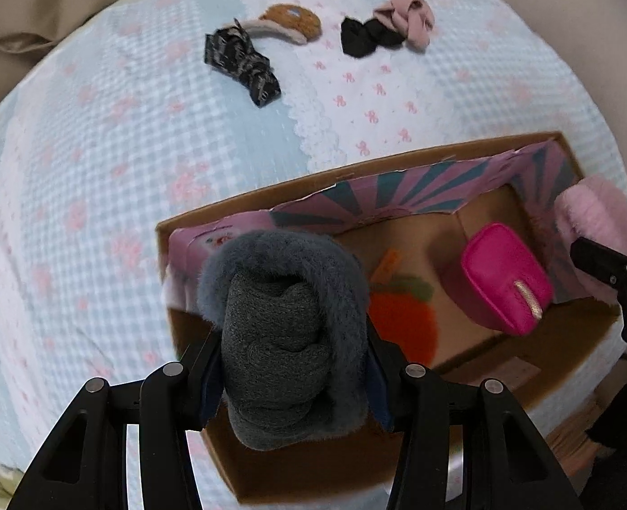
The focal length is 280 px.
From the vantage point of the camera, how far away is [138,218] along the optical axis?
0.816ft

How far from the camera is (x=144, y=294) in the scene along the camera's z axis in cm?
23.6

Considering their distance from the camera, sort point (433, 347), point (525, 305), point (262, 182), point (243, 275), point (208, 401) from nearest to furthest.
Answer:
point (208, 401) → point (243, 275) → point (525, 305) → point (433, 347) → point (262, 182)

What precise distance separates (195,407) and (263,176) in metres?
0.223

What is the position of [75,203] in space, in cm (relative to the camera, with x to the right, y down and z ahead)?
(-30.0, -6.4, 25.2)

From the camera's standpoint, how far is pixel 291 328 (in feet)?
0.293

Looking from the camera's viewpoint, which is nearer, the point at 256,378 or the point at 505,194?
the point at 256,378

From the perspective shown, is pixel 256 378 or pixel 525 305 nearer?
pixel 256 378

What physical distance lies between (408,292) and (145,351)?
255 millimetres

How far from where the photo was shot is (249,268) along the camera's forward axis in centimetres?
9.7

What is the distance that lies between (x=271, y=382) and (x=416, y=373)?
0.046 metres

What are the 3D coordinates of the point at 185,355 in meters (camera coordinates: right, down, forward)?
(-0.043, 0.035, 0.084)

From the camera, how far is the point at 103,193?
0.253 m

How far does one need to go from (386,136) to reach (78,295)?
39.0 cm

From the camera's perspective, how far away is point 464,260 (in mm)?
140

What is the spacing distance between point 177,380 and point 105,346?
0.254 metres

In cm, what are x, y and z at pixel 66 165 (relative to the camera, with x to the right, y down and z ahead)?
(-34.5, -12.5, 25.9)

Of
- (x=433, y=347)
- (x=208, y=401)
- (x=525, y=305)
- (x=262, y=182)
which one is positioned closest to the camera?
(x=208, y=401)

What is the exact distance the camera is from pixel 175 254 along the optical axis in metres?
0.149

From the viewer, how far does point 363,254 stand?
0.232m

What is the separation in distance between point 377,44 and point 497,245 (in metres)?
0.293

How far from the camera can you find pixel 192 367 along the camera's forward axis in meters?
0.079

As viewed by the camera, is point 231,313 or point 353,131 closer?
point 231,313
